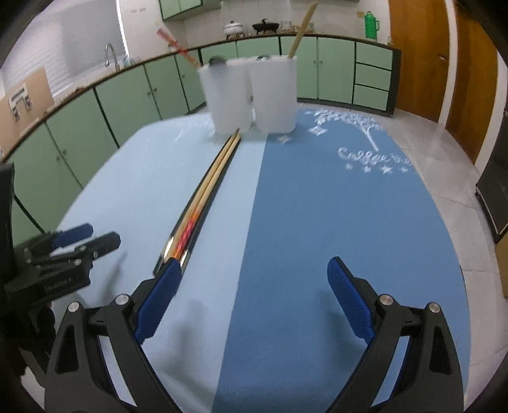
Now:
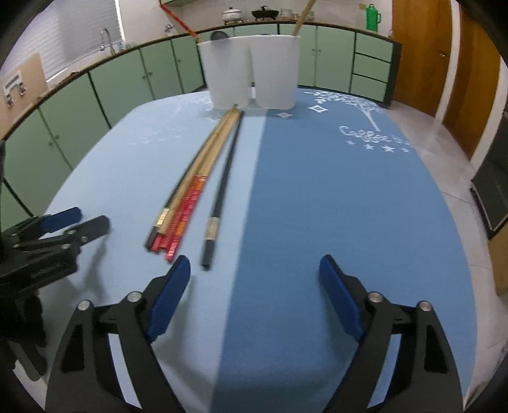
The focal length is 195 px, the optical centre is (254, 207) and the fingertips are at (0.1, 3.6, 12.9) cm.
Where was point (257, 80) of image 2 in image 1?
[256, 105]
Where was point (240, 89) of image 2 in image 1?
[241, 113]
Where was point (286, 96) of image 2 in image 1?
[286, 118]
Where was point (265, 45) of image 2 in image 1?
[263, 70]
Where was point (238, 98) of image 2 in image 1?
[239, 122]
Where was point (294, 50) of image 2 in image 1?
[292, 73]
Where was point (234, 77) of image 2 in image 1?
[234, 102]
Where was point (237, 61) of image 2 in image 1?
[236, 86]
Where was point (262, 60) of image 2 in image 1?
[261, 85]
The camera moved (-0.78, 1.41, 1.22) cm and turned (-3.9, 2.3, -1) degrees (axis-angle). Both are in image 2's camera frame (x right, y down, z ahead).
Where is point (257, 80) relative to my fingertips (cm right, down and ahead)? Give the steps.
In image 1: (256, 105)
Lens distortion: too large to triangulate
Depth by eye ≈ 24.8 cm
Right of the camera ≈ 0.4 cm
Down from the camera ≈ -19.1 cm
From the fingertips = (right, down, depth) - fingertips = (0.4, -19.1, 24.8) - (0.1, 3.6, 12.9) = (0.3, -22.7, 11.9) cm
Would closing now pinch that exact spot? no
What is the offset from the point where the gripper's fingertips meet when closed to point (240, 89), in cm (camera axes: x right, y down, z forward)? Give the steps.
In image 1: (241, 113)
Lens distortion: too large to triangulate
Depth by eye ≈ 26.5 cm
Right of the camera ≈ -2.2 cm
Down from the camera ≈ -18.5 cm
From the fingertips = (right, down, depth) - fingertips = (-2.2, -18.5, 26.5) - (0.1, 3.6, 12.9) = (-2.3, -22.1, 13.6) cm
Would closing now pinch that exact spot? no
